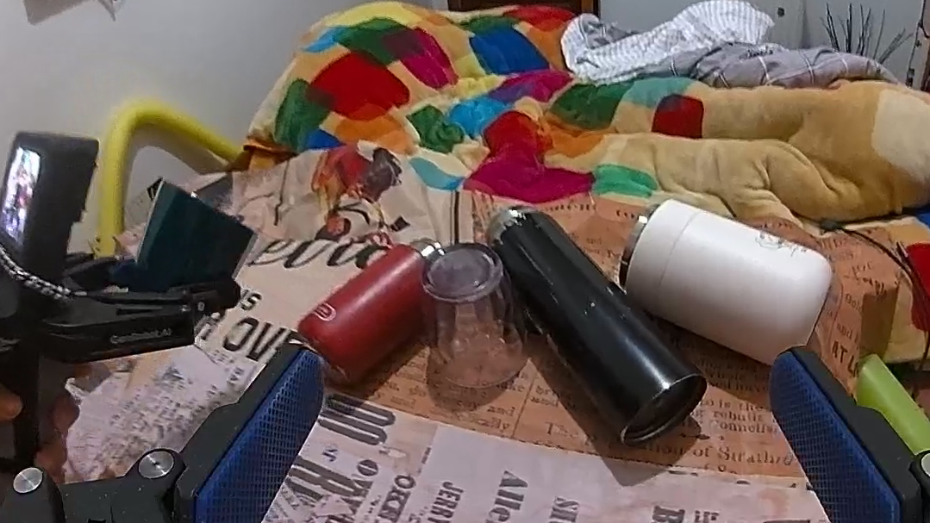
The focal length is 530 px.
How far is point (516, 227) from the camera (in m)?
0.398
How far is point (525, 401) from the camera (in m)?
0.342
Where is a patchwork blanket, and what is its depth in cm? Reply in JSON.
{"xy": [472, 99], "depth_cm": 96.2}
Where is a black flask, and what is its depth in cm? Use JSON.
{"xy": [602, 323], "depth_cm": 31.7}
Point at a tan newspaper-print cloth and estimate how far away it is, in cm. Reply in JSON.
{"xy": [558, 504], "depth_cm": 27.9}
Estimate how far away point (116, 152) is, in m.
1.049
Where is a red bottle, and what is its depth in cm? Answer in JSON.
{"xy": [365, 314], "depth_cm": 34.9}
